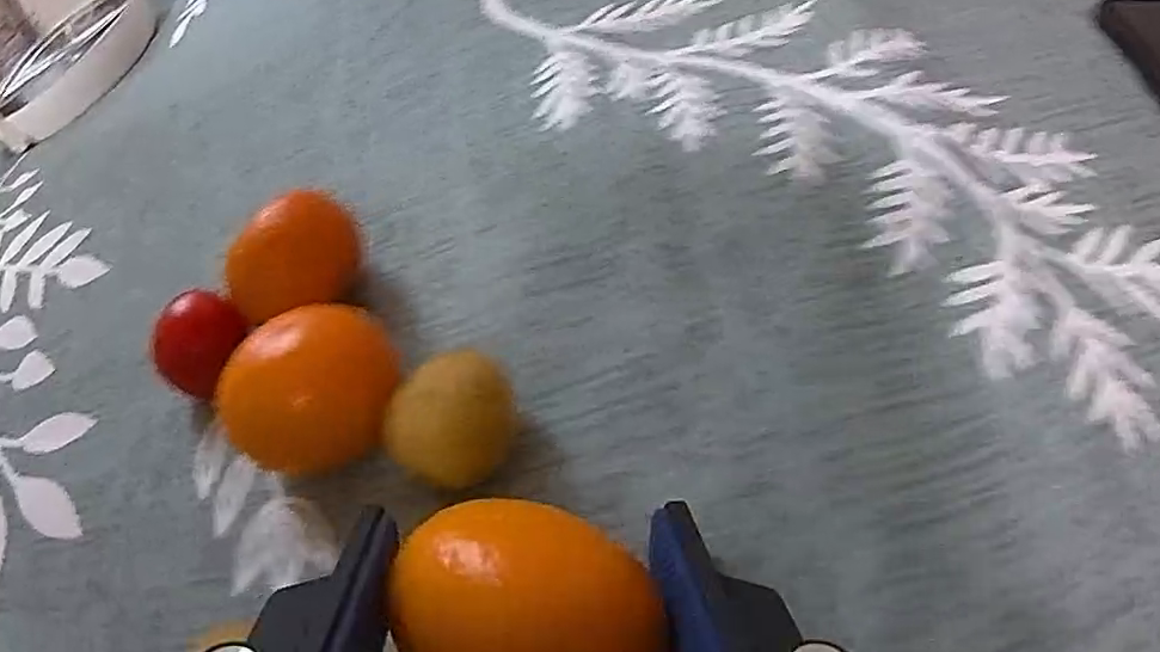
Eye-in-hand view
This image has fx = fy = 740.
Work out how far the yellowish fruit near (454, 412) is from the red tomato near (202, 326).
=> Approx. 8.7 cm
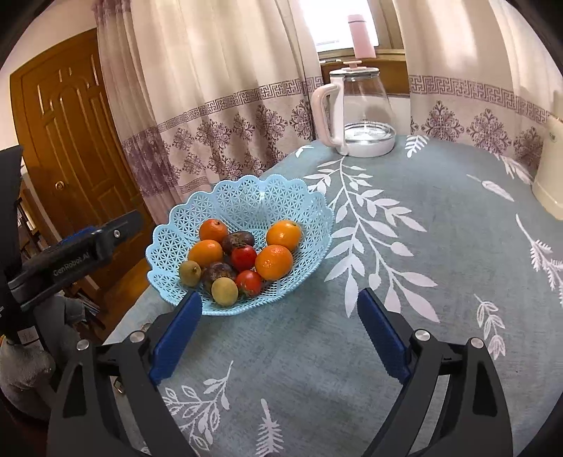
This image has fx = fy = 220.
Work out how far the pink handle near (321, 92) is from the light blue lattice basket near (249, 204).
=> Approx. 25.1 cm
